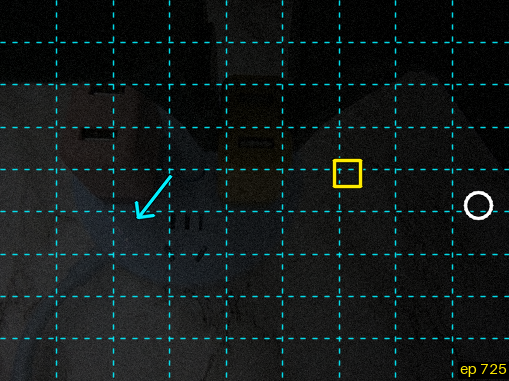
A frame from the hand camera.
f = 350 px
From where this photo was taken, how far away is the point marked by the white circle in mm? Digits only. 206
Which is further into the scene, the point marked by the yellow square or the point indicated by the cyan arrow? point marked by the yellow square
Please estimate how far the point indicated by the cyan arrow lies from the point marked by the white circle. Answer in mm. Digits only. 190
